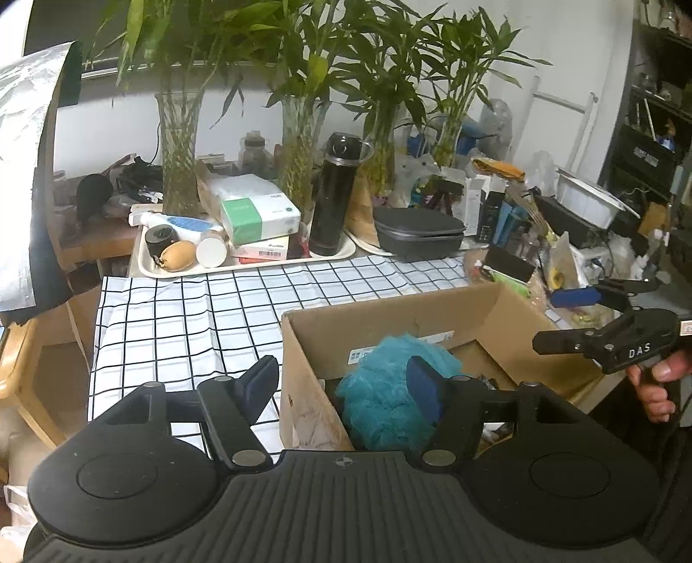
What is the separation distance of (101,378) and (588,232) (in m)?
1.079

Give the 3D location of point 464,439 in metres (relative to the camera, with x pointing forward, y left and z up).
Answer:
(0.063, -0.028, -0.034)

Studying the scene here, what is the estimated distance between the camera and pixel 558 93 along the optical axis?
3.232 ft

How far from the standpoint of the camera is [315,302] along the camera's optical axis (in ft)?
1.727

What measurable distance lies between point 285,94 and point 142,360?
56.0 centimetres

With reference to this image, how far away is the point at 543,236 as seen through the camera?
699 millimetres

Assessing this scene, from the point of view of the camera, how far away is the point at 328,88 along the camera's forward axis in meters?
0.568

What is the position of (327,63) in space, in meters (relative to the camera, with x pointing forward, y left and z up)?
(0.469, 0.028, 0.398)

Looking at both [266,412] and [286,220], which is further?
[286,220]

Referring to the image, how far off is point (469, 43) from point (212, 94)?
855 millimetres

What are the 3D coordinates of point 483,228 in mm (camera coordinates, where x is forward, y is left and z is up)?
(823, -391, 163)

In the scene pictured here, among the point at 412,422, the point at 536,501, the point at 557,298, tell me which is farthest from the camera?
the point at 557,298

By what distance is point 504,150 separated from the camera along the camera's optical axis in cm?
130.3

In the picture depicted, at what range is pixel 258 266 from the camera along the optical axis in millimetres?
559

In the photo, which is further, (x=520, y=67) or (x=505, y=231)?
(x=520, y=67)

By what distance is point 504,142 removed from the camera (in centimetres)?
129.0

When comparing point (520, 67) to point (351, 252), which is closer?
point (351, 252)

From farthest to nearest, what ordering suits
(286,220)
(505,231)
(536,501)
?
(505,231) → (286,220) → (536,501)

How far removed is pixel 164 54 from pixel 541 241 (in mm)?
941

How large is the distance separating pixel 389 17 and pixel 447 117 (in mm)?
366

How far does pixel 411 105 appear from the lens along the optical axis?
2.382ft

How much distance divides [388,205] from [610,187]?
43.01 inches

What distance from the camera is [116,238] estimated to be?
0.701 meters
